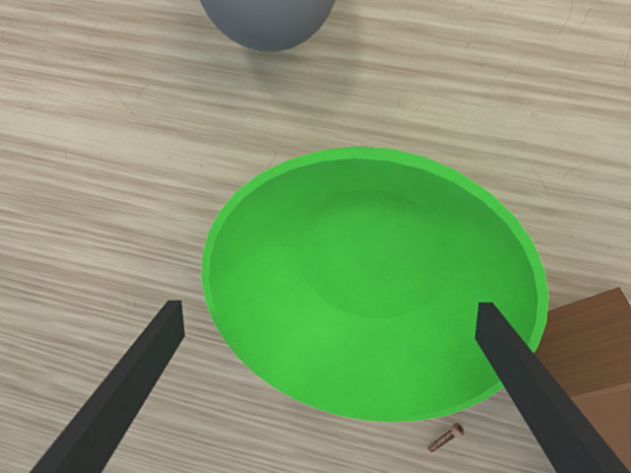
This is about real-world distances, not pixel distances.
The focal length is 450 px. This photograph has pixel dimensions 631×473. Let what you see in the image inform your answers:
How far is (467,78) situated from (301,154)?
0.06 m

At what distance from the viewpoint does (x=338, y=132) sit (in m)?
0.16

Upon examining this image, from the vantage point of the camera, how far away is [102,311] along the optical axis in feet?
0.78

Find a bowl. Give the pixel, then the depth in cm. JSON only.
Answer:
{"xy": [370, 282], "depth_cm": 18.6}

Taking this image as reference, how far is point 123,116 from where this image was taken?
17.4 centimetres

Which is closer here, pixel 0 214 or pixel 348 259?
pixel 348 259

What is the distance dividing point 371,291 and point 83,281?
14.6 cm

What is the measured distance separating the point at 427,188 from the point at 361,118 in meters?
0.03

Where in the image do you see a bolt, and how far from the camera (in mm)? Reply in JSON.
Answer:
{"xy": [448, 437], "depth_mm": 225}

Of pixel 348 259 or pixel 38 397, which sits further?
pixel 38 397

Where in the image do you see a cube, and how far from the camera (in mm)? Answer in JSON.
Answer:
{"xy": [595, 363], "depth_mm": 149}

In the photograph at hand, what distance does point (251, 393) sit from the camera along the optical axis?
0.25m

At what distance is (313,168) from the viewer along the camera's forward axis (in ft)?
0.49

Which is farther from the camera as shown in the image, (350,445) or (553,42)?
(350,445)

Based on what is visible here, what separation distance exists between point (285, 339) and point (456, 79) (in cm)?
12.0

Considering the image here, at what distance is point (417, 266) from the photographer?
0.18 meters

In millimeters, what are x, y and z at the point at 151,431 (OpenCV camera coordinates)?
(-104, 124, 287)

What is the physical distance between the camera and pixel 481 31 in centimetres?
13.5

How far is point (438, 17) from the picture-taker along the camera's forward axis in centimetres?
13.5

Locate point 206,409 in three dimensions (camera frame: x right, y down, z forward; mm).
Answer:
(-63, 101, 263)
